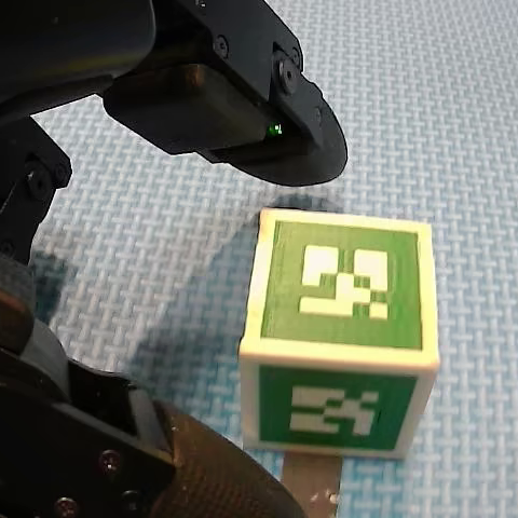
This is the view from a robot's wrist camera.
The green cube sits 11.7 centimeters from the camera.
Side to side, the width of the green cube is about 3.2 centimeters.
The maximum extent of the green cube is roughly 4.6 centimeters.
